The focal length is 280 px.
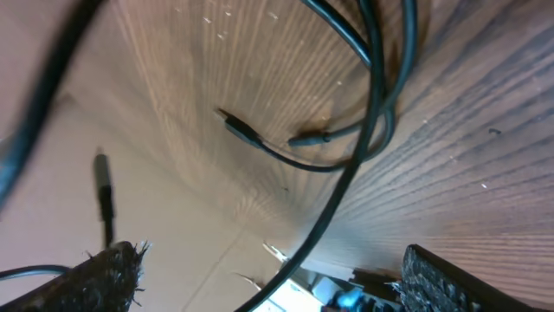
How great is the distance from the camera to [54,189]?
2.449 ft

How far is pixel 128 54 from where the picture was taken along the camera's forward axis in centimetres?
26.3

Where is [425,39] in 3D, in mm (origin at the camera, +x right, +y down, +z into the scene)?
(51, -39, 94)

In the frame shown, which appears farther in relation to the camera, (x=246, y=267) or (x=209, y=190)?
(x=246, y=267)

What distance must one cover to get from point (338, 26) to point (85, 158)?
2.883 ft

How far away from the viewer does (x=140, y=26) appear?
0.670ft

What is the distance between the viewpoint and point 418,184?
160mm

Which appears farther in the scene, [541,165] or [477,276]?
[477,276]

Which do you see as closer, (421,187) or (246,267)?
(421,187)

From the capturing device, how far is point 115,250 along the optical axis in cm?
8.2

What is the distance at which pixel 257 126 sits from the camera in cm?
22.4

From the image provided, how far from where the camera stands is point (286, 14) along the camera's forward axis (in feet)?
0.39

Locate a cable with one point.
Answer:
[347,173]

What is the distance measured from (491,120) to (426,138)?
1.11 inches

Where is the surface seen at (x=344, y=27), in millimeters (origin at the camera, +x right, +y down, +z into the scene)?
(26, -48, 105)

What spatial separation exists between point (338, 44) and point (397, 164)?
0.254ft

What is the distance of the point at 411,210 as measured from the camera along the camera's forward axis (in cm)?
18.7

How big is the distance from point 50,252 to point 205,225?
0.39 m
